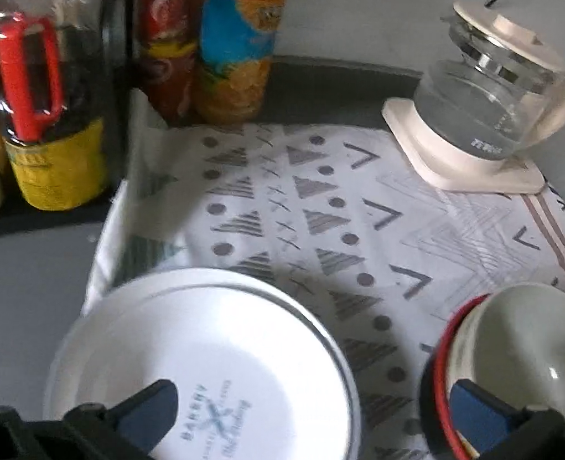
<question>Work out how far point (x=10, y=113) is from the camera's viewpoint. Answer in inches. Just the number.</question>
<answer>10.3</answer>
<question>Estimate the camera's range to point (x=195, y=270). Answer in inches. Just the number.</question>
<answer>11.6</answer>
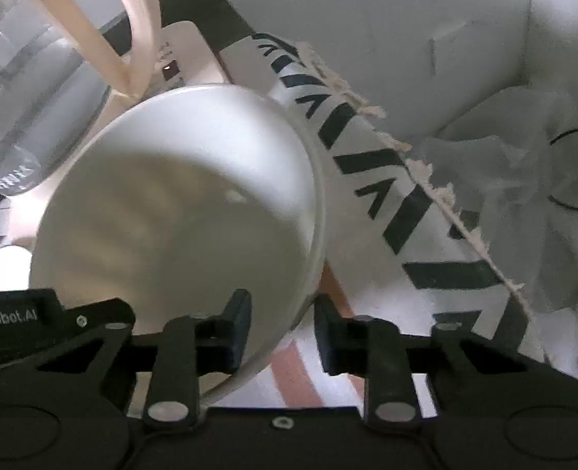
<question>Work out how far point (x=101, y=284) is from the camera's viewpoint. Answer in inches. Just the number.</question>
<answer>7.2</answer>
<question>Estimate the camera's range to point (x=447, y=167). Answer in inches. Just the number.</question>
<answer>26.6</answer>
